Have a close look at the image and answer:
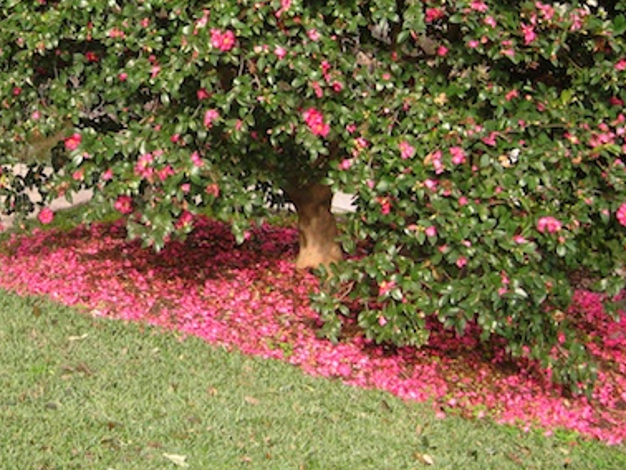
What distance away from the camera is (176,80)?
4.39m

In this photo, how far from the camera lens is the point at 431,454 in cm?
405

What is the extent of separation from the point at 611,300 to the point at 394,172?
3.75 ft

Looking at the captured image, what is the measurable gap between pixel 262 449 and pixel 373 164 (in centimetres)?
132

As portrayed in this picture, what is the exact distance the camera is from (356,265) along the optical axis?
15.4ft

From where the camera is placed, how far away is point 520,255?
14.5ft

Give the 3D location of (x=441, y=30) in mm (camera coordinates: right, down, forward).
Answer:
(547, -883, 4777)

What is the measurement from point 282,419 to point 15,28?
214 cm

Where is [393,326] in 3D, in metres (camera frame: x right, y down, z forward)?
(0.31, 0.36, 4.55)

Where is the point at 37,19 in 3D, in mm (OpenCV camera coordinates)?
(-1231, -967, 4733)

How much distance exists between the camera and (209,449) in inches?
147

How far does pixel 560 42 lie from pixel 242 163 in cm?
144

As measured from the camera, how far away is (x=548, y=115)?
4632 millimetres

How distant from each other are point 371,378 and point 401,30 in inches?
56.8

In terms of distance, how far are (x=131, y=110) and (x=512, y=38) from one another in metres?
1.64

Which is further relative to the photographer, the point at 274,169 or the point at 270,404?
the point at 274,169

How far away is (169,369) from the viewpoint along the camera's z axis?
4368 mm

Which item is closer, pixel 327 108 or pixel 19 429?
pixel 19 429

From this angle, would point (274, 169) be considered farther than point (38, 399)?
Yes

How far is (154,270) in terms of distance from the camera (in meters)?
5.56

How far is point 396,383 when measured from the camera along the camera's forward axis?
4.69 meters
